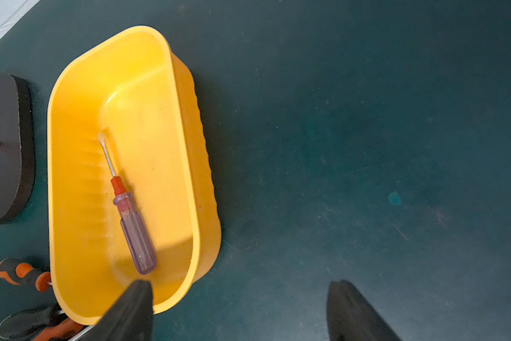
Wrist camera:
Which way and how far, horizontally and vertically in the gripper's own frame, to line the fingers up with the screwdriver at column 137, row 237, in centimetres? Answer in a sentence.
The sideways and vertical offset from the gripper's axis to the screwdriver at column 137, row 237 is 9.7 centimetres left and 13.9 centimetres down.
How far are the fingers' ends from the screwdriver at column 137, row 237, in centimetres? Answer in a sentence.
From the end effector fingertips to the screwdriver at column 137, row 237 it is 23.8 centimetres.
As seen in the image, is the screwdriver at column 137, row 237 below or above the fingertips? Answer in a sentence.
The screwdriver at column 137, row 237 appears above the fingertips in the image.
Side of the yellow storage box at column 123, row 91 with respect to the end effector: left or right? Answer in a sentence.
Measured against the claw, the yellow storage box at column 123, row 91 lies left.
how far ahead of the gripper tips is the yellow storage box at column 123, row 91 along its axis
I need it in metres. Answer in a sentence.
The axial distance from the jaws to the yellow storage box at column 123, row 91 is 0.293 metres.
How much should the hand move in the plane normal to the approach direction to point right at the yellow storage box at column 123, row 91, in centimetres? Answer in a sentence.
In the gripper frame, pointing the fingers straight at the yellow storage box at column 123, row 91 calls for a shift of 13.6 centimetres left and 2.9 centimetres down.
